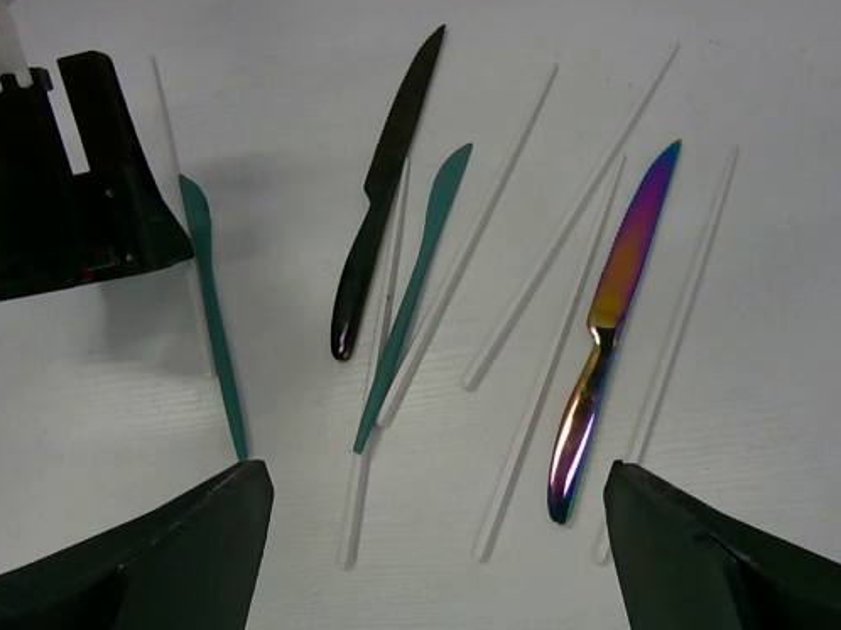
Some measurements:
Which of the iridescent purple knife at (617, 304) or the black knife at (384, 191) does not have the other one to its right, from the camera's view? the iridescent purple knife
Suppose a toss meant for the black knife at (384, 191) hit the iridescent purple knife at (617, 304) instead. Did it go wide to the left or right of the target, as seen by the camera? right
